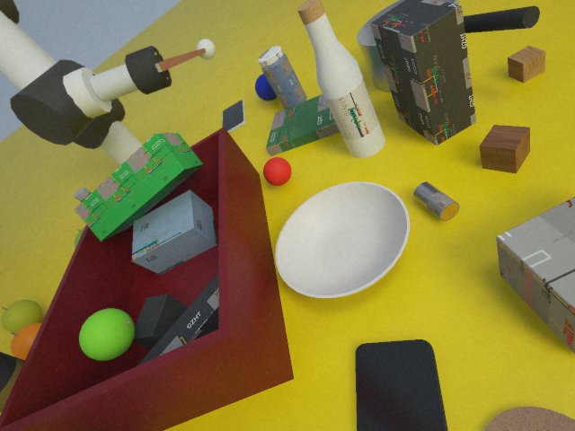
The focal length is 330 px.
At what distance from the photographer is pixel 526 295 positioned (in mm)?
287

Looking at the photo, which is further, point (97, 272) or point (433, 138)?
point (97, 272)

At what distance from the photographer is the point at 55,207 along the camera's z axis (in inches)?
45.76

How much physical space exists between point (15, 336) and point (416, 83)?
0.77m

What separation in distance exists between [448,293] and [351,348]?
11.5 centimetres

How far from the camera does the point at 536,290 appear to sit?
10.26 inches

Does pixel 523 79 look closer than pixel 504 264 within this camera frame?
No

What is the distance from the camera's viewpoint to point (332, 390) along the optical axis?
1.077ft

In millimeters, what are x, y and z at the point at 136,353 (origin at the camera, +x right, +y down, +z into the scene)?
(-227, 207, 492)

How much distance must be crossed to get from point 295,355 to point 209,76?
119.5 cm

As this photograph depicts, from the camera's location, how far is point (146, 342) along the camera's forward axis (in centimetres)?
45.3

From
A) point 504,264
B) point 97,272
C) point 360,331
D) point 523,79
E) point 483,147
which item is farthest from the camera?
point 97,272

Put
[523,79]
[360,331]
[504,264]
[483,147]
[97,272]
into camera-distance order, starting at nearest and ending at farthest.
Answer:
[504,264] → [360,331] → [483,147] → [523,79] → [97,272]

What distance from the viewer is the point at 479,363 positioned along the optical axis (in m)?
0.28

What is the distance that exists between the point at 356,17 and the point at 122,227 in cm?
84.8

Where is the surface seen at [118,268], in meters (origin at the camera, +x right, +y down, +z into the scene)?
(-0.309, 0.096, 0.599)

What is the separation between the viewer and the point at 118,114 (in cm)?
84.7

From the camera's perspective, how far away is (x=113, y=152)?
86.0cm

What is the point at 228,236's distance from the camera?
0.37 metres

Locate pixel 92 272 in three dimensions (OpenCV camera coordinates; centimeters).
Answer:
(-32.2, 9.4, 54.4)

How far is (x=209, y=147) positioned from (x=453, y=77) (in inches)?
15.42

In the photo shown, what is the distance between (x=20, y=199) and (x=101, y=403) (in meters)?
1.59
